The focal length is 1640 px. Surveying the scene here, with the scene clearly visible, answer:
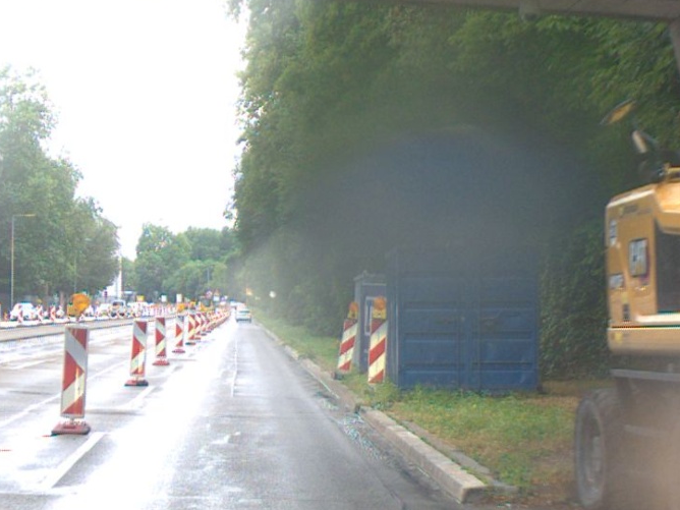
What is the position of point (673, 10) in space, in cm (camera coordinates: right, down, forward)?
(355, -248, 1781)

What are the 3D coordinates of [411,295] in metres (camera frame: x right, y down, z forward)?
(1.18, 0.63, 27.03)

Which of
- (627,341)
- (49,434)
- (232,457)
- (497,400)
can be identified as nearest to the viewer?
(627,341)

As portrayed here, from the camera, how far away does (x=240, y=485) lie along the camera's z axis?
48.5 ft

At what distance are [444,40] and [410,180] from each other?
1332 cm

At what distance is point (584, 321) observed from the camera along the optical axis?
103ft

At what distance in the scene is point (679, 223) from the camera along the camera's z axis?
11.4 metres

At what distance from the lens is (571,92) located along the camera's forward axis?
24.9 meters

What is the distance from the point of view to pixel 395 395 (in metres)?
26.5

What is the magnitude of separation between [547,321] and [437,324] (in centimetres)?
591

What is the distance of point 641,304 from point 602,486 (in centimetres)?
175

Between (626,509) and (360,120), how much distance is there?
33706 millimetres

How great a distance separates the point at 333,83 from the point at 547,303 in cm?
1710

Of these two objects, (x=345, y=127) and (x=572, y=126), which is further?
(x=345, y=127)

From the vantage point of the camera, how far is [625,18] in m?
18.3

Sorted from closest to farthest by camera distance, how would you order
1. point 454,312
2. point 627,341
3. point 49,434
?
1. point 627,341
2. point 49,434
3. point 454,312

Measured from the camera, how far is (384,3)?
18136 millimetres

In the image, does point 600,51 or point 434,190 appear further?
point 434,190

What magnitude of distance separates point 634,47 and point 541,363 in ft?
23.0

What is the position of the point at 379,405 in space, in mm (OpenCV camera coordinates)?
(582, 2164, 24778)

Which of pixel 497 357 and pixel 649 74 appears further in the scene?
pixel 497 357

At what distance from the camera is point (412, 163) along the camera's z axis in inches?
1679

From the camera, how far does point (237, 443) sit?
19.1 metres
